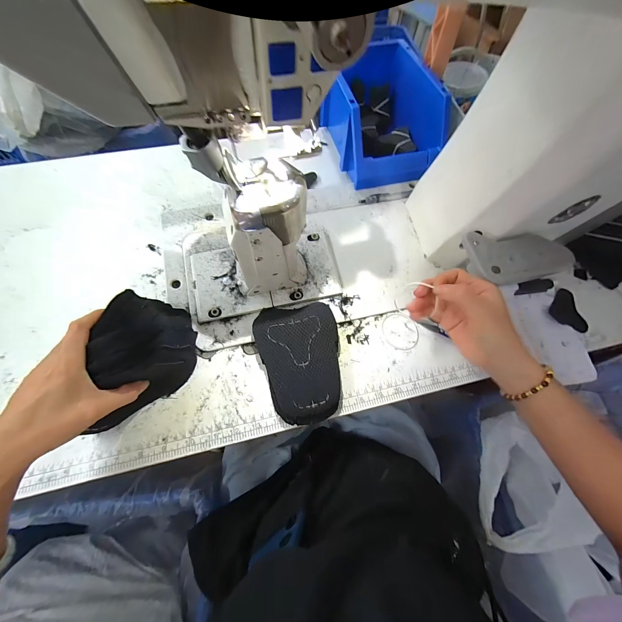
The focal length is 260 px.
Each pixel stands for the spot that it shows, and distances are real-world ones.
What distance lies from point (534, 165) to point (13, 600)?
0.80 meters

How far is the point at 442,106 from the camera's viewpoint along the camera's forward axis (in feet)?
1.33

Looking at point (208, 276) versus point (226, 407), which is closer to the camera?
point (226, 407)

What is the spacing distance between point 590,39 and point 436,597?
1.386 feet

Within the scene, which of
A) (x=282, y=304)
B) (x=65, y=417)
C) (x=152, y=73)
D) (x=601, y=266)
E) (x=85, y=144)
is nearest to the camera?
(x=152, y=73)

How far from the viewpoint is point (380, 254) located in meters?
0.40

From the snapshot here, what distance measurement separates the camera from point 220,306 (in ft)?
1.17

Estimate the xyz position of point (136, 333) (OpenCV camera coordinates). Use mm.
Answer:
(-165, 21, 249)

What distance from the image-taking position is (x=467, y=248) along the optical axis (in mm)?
309

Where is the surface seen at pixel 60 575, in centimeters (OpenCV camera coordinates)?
(-36.7, 38.7, 38.6)

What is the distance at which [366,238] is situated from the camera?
40.5cm

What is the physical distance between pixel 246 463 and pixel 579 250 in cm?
63.0

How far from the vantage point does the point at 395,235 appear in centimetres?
41.0

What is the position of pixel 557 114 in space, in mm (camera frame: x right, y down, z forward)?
(198, -158, 211)

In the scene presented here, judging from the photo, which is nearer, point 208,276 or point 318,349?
point 318,349

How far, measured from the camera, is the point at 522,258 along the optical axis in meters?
0.30

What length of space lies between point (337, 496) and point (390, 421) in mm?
179

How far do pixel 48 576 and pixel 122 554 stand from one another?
0.288 feet

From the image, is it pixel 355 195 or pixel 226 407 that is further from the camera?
pixel 355 195

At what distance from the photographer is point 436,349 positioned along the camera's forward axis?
1.182ft

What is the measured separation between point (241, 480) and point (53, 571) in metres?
0.28

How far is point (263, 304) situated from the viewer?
1.177 feet

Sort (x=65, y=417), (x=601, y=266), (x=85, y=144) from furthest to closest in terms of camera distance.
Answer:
(x=85, y=144), (x=601, y=266), (x=65, y=417)
